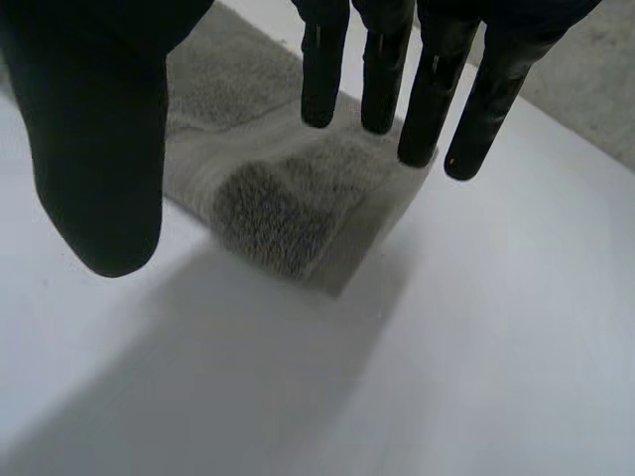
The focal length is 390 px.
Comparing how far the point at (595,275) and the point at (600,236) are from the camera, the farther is the point at (600,236).
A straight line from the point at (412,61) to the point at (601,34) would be 0.239 metres long.
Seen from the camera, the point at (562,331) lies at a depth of 0.243 metres.
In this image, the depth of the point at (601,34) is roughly 0.498 metres.
